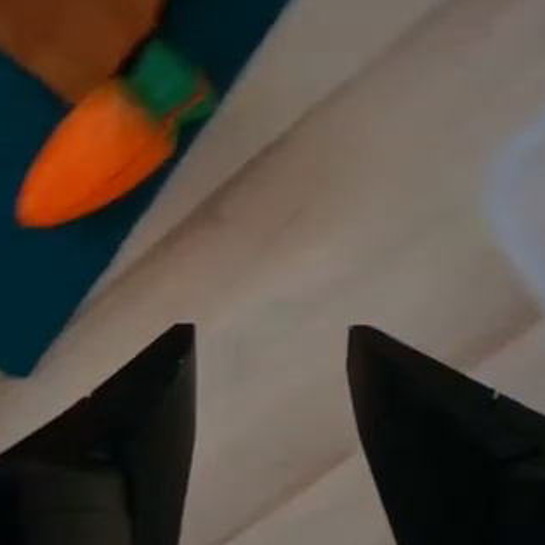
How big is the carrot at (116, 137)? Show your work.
Physical size ~ 9.6 cm
Edges: (20, 223), (195, 68)
Apparent size = sqrt((195 - 20)**2 + (223 - 68)**2) = 234 px
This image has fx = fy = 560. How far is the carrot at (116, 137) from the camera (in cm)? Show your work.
Distance = focal length * physical size / apparent size = 560 * 9.6 / 234 = 23.0 cm
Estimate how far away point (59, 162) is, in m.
0.22
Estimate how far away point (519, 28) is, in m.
0.23
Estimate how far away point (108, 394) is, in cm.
7.5
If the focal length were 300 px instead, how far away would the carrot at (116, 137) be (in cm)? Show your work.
Distance = focal length * physical size / apparent size = 300 * 9.6 / 234 = 12.3 cm
